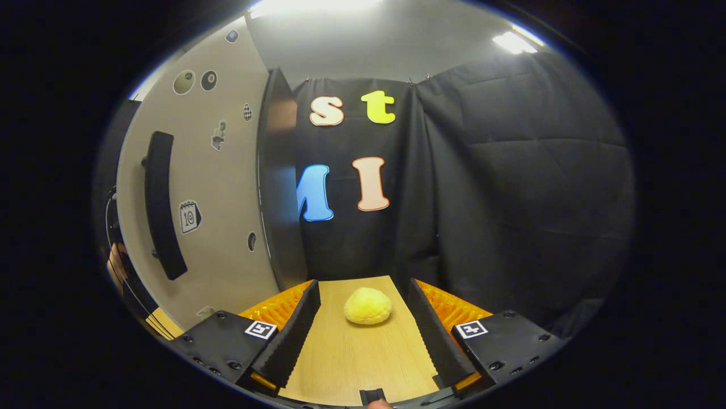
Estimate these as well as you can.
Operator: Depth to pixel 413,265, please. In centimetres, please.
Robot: 94.2
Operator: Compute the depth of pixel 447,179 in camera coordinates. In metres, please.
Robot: 0.822
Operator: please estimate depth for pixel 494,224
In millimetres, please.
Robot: 631
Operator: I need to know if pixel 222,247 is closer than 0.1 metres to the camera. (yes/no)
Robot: no
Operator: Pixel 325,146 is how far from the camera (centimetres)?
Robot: 85.9
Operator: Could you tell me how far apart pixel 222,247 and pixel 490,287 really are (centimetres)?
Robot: 95.7
